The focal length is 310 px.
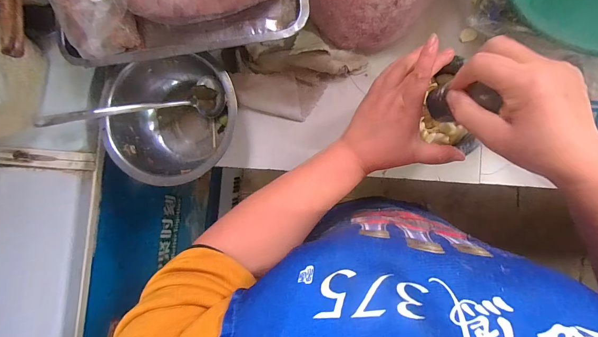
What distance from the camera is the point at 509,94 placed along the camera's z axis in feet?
0.763

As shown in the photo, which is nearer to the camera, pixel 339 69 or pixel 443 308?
pixel 443 308

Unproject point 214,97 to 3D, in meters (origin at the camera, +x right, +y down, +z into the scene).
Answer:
(-0.152, -0.131, 0.580)

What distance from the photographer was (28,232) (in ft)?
2.228

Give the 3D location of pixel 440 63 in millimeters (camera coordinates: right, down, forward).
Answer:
(170, -126, 358)

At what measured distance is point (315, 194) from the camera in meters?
0.354

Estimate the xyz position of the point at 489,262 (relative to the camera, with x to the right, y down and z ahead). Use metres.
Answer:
(0.139, 0.068, 0.222)

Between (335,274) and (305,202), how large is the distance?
0.475 feet

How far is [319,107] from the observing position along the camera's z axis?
546 millimetres

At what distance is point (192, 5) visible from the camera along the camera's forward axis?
44.3 cm

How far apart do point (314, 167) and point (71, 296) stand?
1.663 feet

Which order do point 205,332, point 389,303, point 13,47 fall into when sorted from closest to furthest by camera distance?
1. point 389,303
2. point 205,332
3. point 13,47

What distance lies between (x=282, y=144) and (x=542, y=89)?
409mm

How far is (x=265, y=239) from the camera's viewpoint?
33.6 cm

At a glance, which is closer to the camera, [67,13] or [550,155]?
[550,155]

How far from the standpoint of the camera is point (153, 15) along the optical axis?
1.515ft

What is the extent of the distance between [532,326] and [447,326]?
0.167 ft

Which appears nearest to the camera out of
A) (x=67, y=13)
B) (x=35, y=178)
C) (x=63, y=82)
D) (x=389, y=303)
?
(x=389, y=303)

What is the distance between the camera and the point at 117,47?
0.477 meters

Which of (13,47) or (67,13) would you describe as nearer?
(13,47)

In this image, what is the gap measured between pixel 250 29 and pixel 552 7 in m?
0.418

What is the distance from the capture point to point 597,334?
0.170 metres

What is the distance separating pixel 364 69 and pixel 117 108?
0.422 metres
